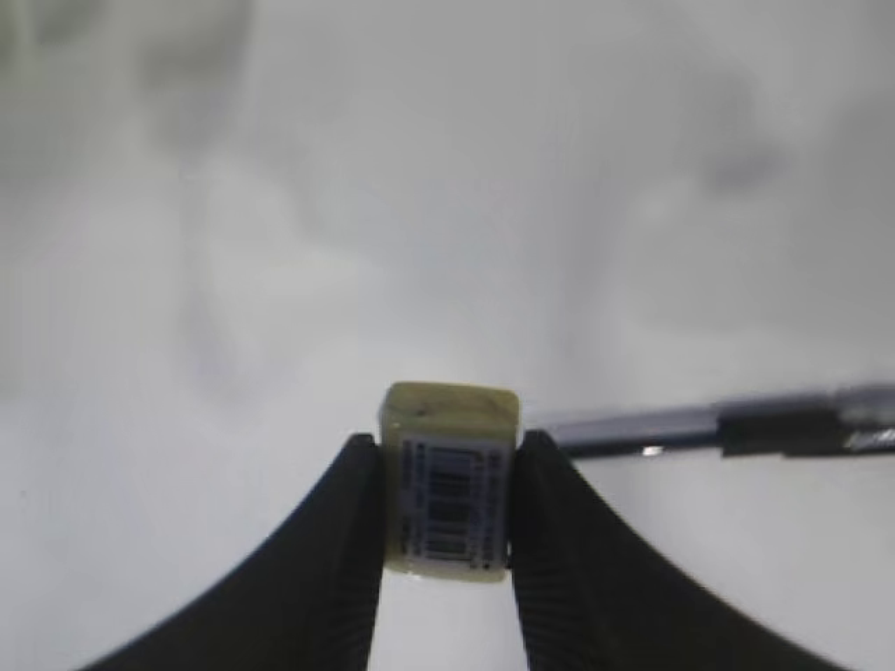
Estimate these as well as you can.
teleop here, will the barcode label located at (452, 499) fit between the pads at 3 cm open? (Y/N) Y
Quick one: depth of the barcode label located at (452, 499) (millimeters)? 110 mm
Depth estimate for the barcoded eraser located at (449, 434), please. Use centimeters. 10.7 cm
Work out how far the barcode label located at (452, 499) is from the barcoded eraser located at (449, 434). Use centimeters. 1.1 cm
